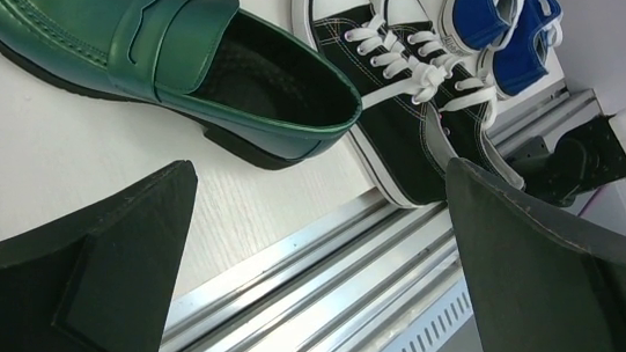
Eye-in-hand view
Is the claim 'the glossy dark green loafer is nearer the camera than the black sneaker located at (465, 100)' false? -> no
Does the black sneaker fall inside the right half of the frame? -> yes
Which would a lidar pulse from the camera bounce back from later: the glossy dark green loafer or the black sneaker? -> the black sneaker
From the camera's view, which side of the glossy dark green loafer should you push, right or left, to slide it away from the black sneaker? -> right
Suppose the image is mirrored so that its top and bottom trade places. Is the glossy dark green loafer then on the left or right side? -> left
